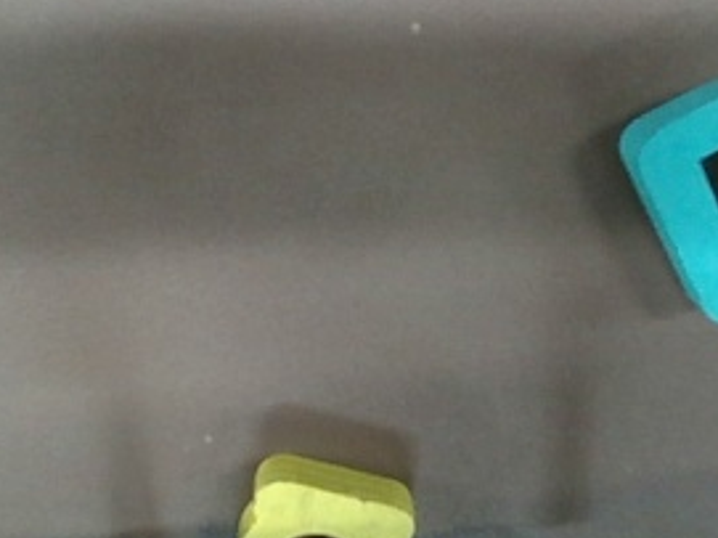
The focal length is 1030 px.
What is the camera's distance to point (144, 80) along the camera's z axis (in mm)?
132

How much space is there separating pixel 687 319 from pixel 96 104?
0.088 meters

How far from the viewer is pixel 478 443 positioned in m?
0.154

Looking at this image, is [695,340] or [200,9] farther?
[695,340]

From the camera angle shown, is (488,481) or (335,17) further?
(488,481)

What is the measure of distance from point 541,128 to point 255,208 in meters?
0.040

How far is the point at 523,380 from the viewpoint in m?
0.150

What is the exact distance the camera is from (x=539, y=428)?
0.504ft

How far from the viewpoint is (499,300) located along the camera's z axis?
0.146 meters

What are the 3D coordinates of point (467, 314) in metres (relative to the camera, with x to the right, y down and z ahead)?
(0.016, 0.006, 0.146)

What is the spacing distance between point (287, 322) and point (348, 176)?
0.075 feet

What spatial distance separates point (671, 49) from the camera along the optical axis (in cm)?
13.2

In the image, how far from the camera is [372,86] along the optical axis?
13.3cm

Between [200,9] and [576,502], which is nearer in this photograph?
[200,9]

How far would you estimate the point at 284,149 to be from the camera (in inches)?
5.36

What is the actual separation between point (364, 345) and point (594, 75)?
49mm

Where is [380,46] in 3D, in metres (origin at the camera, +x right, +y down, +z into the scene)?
(0.003, -0.029, 0.131)

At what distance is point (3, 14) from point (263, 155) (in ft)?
0.120

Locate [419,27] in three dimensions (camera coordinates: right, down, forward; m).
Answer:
(0.008, -0.031, 0.130)

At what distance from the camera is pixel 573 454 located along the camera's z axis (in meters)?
0.156
